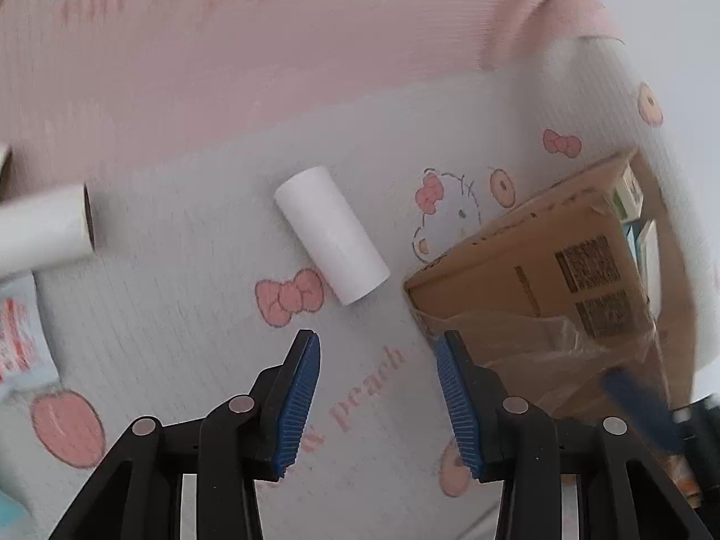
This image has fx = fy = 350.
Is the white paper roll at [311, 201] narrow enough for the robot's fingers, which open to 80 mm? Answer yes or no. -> yes
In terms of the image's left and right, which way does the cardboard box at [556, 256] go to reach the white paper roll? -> left
